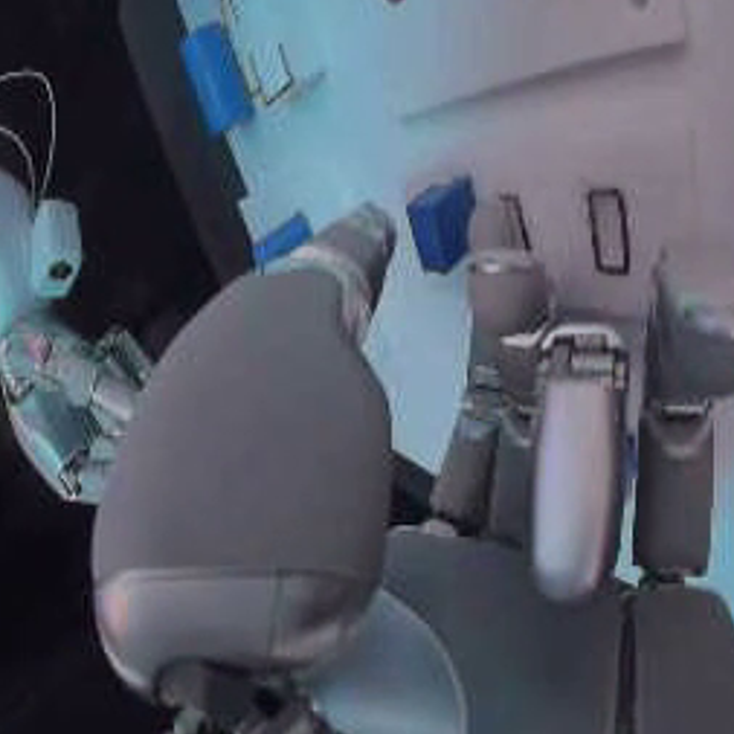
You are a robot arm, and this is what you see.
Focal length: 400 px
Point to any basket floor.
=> can't see any basket floor
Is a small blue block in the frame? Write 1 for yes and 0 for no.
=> 1
